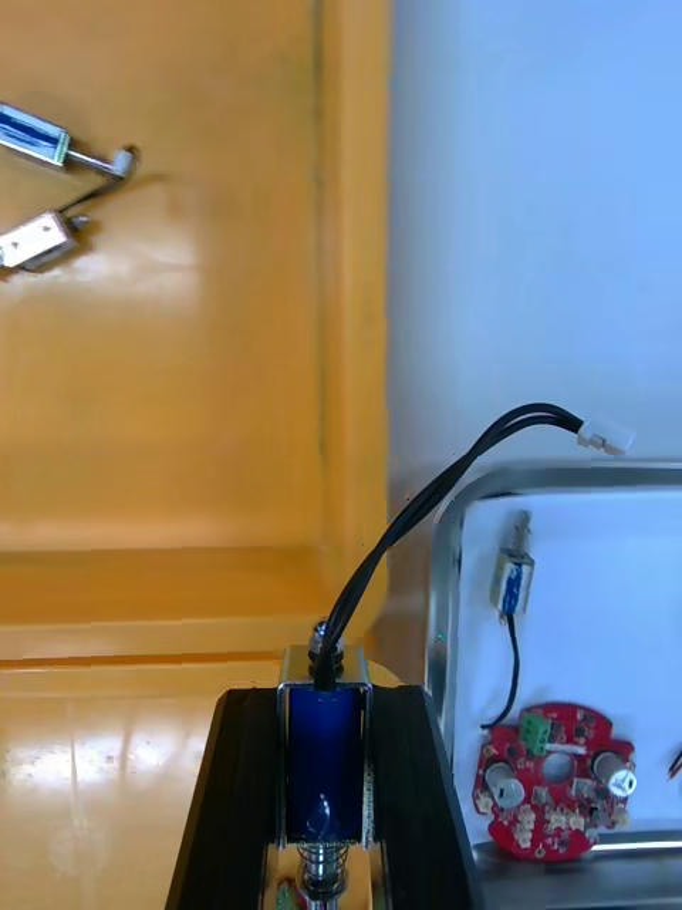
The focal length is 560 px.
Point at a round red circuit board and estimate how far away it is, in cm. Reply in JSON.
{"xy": [550, 819], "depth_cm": 30.7}
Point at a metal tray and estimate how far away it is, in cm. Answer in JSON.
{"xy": [607, 589], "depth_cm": 29.5}
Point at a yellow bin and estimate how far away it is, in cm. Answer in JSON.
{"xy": [191, 441], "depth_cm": 27.0}
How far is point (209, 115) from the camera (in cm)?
24.5
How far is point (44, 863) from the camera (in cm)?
30.7
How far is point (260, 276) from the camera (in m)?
0.258
